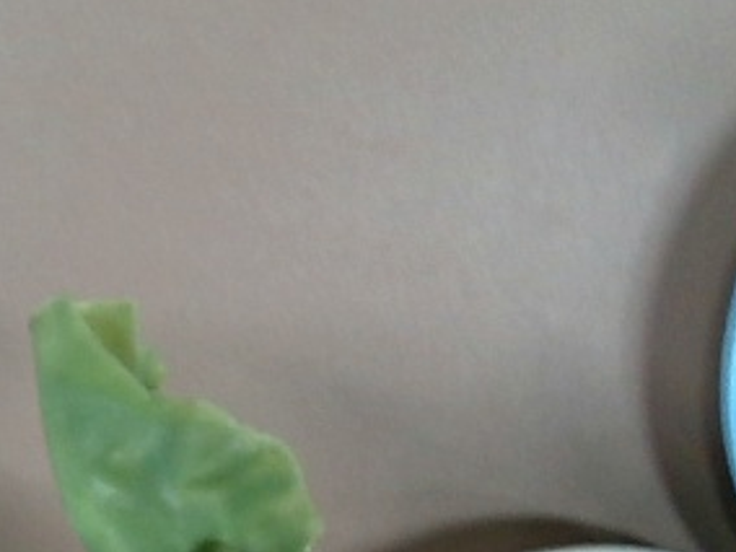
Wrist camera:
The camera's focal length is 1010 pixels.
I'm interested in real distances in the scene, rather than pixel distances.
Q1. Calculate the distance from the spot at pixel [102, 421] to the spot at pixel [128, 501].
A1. 1.2 cm

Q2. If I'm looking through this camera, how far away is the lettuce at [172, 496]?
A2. 14.4 cm

